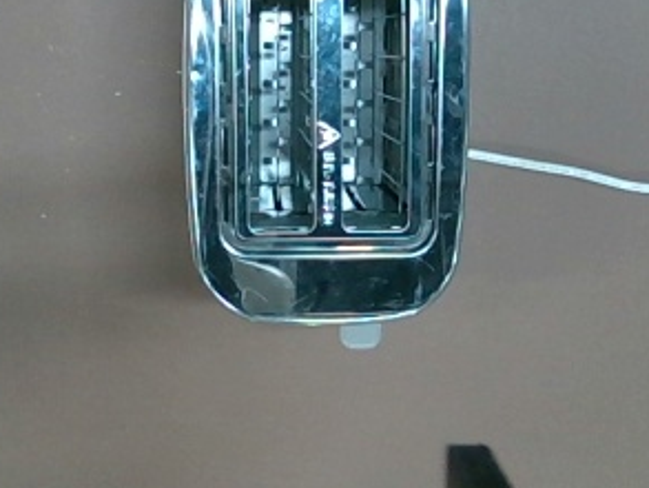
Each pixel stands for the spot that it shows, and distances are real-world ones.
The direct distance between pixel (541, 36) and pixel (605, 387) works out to 28.1 cm.
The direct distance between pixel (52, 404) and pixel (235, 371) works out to 14.7 cm.
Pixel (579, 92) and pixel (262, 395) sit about 33.8 cm from each other.
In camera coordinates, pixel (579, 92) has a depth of 65.5 cm.
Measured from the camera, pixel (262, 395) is 68.9 cm away.
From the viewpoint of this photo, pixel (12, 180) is 63.3 cm away.
